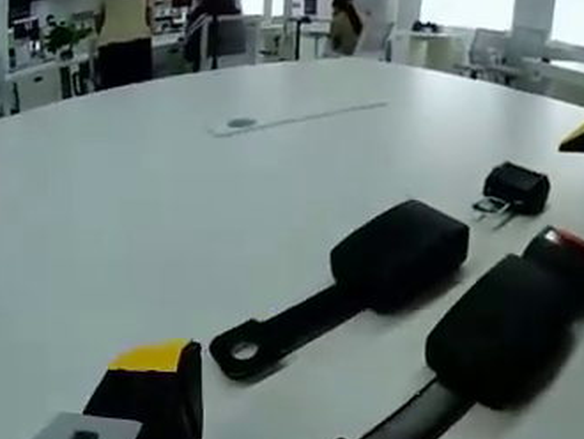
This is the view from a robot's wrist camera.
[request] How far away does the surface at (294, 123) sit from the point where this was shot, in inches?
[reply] 19.6 inches
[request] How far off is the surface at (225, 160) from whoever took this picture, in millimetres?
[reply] 395 millimetres
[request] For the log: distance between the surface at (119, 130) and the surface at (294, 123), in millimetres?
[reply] 272 millimetres
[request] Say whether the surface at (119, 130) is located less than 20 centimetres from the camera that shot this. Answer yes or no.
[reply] no
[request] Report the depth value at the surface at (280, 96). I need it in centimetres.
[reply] 63.7 centimetres
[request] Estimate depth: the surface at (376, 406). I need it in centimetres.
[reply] 14.9 centimetres
